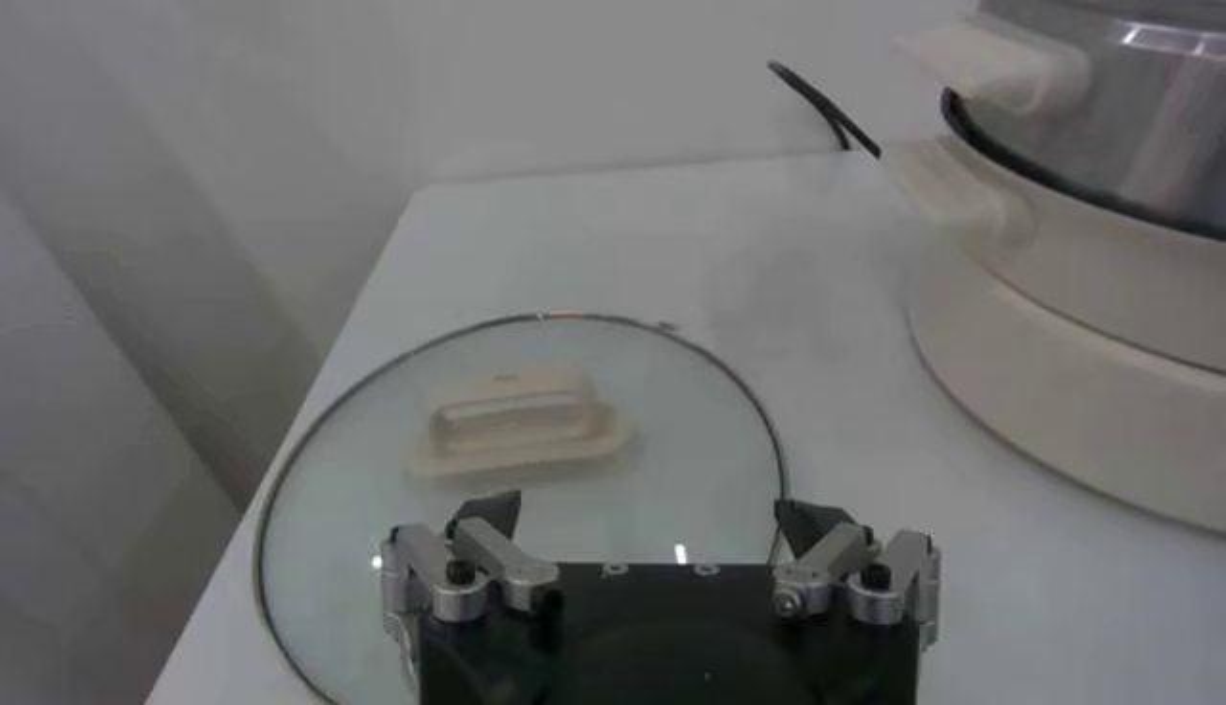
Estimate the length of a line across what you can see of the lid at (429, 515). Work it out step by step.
Physical size ≈ 28.9 cm
Opposite edges: (258, 582), (749, 392)
Apparent size = sqrt((749 - 258)^2 + (582 - 392)^2) = 526 px
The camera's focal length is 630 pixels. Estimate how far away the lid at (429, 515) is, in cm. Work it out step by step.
Depth = focal length * physical size / apparent size = 630 * 28.9 / 526 = 34.6 cm
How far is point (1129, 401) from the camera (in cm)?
29.0
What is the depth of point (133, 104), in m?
0.589
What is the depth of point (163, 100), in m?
0.590
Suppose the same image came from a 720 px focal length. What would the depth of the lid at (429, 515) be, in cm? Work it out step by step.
Depth = focal length * physical size / apparent size = 720 * 28.9 / 526 = 39.6 cm
